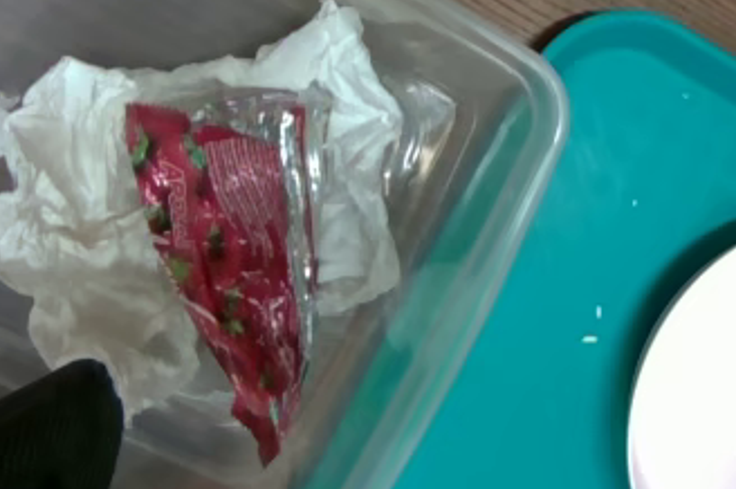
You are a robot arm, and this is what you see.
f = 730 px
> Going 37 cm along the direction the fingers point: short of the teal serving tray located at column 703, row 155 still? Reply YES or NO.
NO
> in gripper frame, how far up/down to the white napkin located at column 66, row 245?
6.7 cm down
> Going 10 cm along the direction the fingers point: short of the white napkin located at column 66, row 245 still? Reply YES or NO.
YES
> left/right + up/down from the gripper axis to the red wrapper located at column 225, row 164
7.9 cm to the left and 3.8 cm down
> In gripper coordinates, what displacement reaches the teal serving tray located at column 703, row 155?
10.6 cm to the right, 7.7 cm down and 22.3 cm forward
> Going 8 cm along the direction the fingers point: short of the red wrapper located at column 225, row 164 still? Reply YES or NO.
YES
